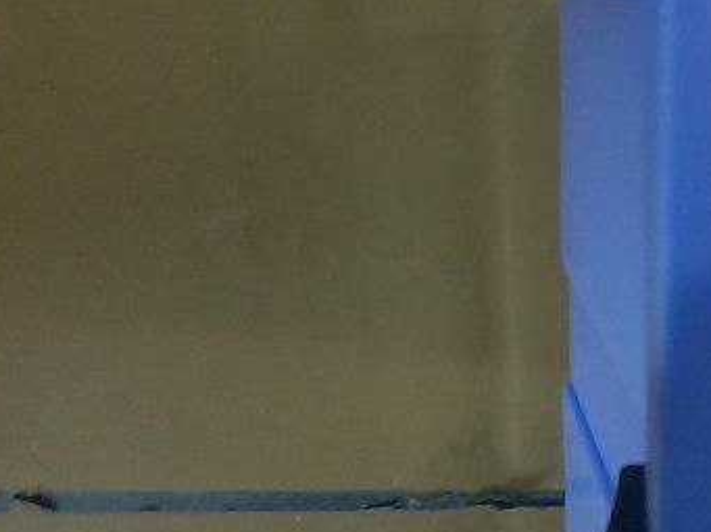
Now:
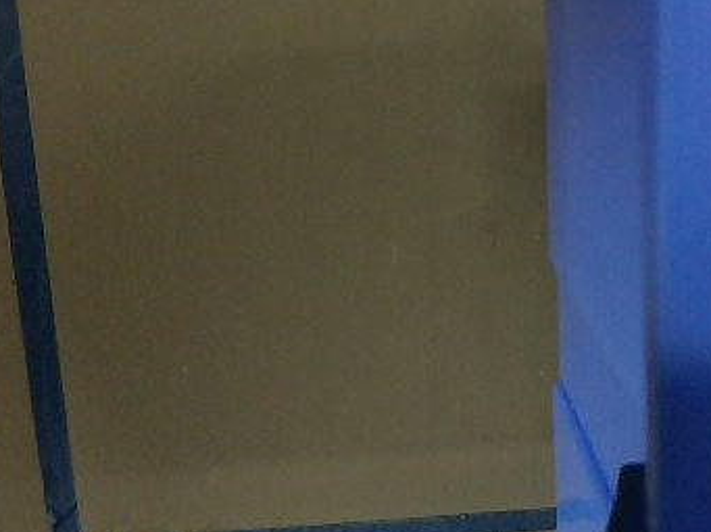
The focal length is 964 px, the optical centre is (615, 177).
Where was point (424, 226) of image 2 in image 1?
[192, 236]
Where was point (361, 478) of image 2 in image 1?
[166, 457]
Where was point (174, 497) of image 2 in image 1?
[6, 464]
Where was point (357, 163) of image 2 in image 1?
[123, 179]
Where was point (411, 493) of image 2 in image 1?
[214, 472]
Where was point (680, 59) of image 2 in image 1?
moved
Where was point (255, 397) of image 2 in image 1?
[62, 382]
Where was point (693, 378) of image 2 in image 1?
moved
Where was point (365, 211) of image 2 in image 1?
[136, 222]
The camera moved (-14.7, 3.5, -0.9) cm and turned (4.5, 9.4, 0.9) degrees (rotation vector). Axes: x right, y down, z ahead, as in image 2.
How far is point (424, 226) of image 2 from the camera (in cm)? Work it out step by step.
In image 1: (192, 236)
Lens distortion: small
Without the rotation = (192, 236) rotated by (-4.5, -9.4, -0.9) degrees = (-16, 331)
Parallax in x = -16 - 424 = -440 px
Pixels from centre = -16 - 615 = -631 px
Depth = (focal length × move right - pixels from centre × move ahead) / parallax = (964 × (-14.7) - (-631) × (-0.9)) / (-440) = (-14170.8 - 567.9) / (-440) = -14738.7 / (-440) = 33.5 cm
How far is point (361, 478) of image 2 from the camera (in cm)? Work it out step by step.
In image 1: (166, 457)
Lens distortion: small
Without the rotation = (166, 457) rotated by (-4.5, -9.4, -0.9) degrees = (-56, 584)
Parallax in x = -56 - 361 = -417 px
Pixels from centre = -56 - 615 = -671 px
Depth = (focal length × move right - pixels from centre × move ahead) / parallax = (964 × (-14.7) - (-671) × (-0.9)) / (-417) = (-14170.8 - 603.9) / (-417) = -14774.7 / (-417) = 35.4 cm
